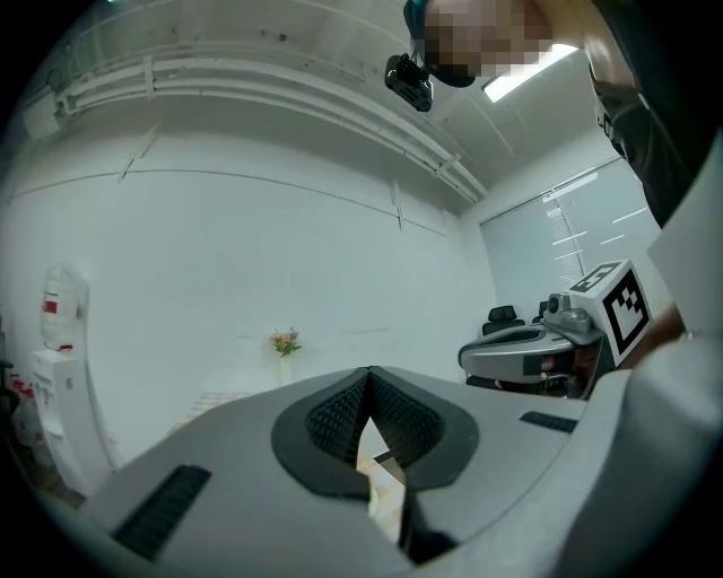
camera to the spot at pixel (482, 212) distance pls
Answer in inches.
81.1 in
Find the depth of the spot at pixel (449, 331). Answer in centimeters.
163.2 cm
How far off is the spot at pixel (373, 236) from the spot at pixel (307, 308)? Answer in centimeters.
79.5 cm
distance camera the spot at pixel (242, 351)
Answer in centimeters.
75.3 cm
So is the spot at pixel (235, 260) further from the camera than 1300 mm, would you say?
no
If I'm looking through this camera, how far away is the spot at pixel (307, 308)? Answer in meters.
0.993 m
